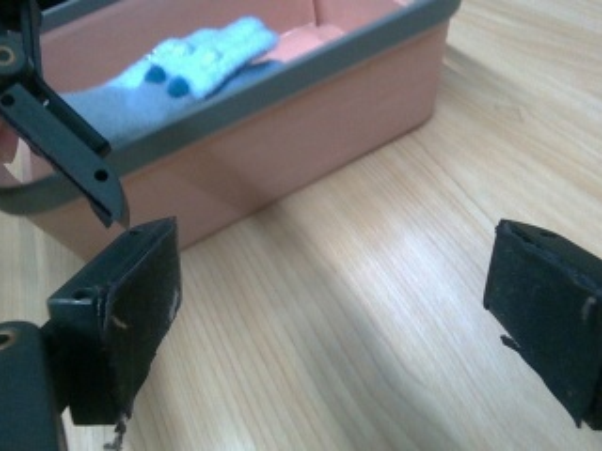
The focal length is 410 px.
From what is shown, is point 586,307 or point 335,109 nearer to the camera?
point 586,307

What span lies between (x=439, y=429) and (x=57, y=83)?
34.2cm

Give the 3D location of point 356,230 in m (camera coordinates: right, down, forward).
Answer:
(0.031, 0.003, 0.232)

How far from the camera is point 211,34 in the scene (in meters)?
0.251

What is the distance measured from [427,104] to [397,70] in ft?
0.149

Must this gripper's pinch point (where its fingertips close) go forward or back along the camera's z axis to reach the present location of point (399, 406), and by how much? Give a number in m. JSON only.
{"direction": "forward", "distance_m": 0.061}

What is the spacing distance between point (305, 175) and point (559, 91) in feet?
0.583

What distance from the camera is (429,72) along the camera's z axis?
0.236 metres

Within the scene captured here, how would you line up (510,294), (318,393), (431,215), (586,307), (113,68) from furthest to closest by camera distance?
(113,68), (431,215), (318,393), (510,294), (586,307)

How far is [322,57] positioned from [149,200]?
0.109 meters

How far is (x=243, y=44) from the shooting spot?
0.761ft

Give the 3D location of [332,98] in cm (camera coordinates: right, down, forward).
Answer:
(1.6, -6.6, 21.3)

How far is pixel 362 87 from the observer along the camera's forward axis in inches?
8.58

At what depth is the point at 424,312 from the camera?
196mm

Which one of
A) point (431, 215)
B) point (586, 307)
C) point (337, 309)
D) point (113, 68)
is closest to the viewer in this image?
point (586, 307)

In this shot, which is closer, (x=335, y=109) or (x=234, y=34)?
(x=335, y=109)

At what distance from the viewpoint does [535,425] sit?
161 millimetres

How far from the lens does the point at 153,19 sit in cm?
31.4

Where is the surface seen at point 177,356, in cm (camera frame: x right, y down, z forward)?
(-6.3, 6.6, 20.6)

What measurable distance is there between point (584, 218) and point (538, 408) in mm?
103

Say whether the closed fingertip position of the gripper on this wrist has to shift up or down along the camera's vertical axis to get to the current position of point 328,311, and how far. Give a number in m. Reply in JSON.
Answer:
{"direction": "down", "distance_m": 0.037}

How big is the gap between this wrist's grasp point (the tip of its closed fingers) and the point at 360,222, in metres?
0.125

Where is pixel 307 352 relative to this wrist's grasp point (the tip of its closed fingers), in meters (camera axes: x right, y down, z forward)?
(-0.003, 0.054, 0.082)

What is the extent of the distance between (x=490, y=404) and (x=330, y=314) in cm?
7.8

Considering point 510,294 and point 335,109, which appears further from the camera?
point 335,109

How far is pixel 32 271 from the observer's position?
256 millimetres

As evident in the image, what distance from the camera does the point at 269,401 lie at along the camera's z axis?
0.606 ft
